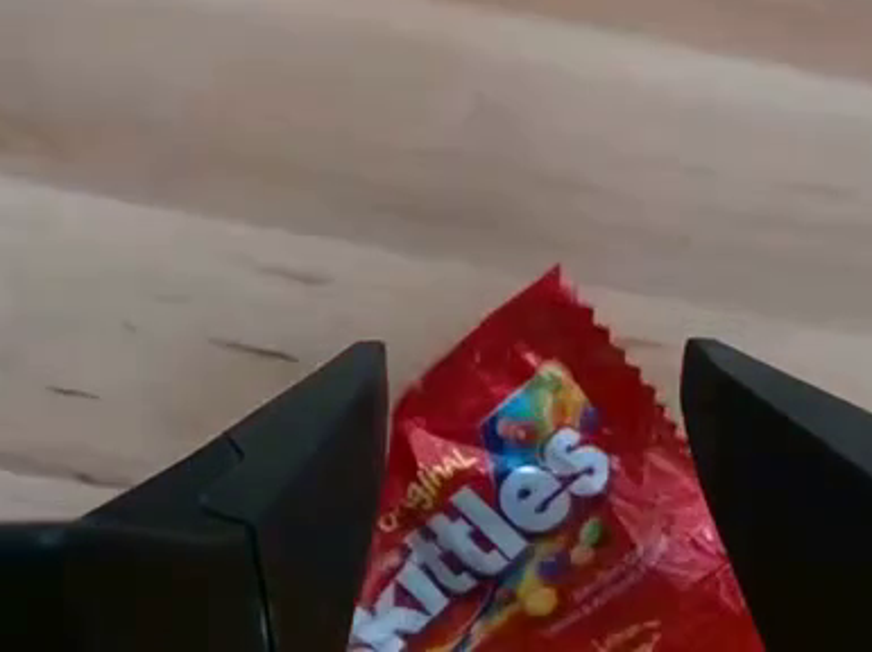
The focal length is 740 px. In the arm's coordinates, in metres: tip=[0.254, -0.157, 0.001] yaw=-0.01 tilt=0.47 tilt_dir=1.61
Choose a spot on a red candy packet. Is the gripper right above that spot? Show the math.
Red candy packet: at (549, 551)
Going straight down, the gripper lands at: (547, 369)
Offset right in the picture ≈ 0.000 m
Offset up in the picture ≈ -0.026 m
Picture right, in the arm's axes = (cos(yaw), sin(yaw)) = (cos(-0.01), sin(-0.01)) = (1.000, -0.010)
Picture up, in the arm's axes = (-sin(yaw), cos(yaw)) = (0.010, 1.000)
Move = offset right × picture right + offset up × picture up = 0.000 × (1.000, -0.010) + (-0.026) × (0.010, 1.000) = (0.000, -0.026) m
New position = tip + move = (0.254, -0.157) + (0.000, -0.026) = (0.254, -0.183) m
Length of the move = √(0.000² + (-0.026)²) = 0.026 m
Lined up (within 0.02 m)? 0.026 ≥ 0.02, so no
